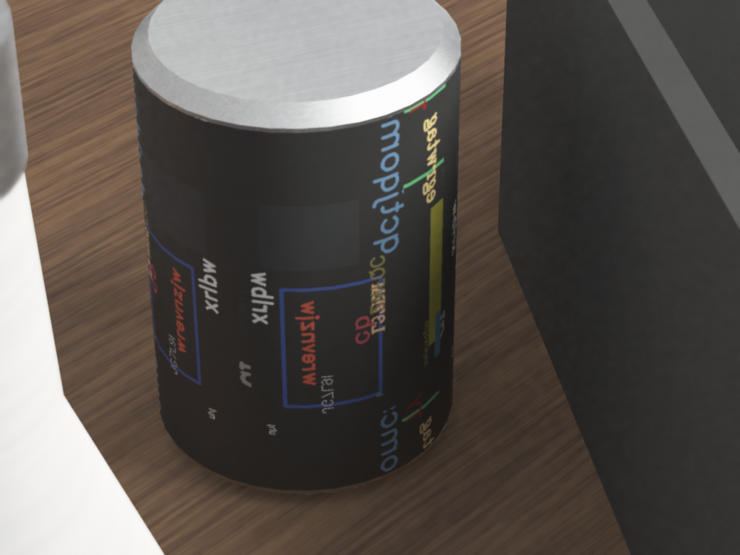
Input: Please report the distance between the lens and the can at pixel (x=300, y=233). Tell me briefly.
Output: The distance from the camera to the can at pixel (x=300, y=233) is 0.457 meters.
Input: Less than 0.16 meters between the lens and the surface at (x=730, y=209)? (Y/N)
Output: N
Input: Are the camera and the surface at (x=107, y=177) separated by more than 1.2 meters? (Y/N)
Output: N
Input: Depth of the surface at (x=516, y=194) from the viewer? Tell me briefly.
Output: Measured from the camera, the surface at (x=516, y=194) is 0.568 meters away.
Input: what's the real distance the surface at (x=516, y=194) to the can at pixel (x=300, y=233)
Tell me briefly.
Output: The straight-line distance between the surface at (x=516, y=194) and the can at pixel (x=300, y=233) is 0.125 meters.
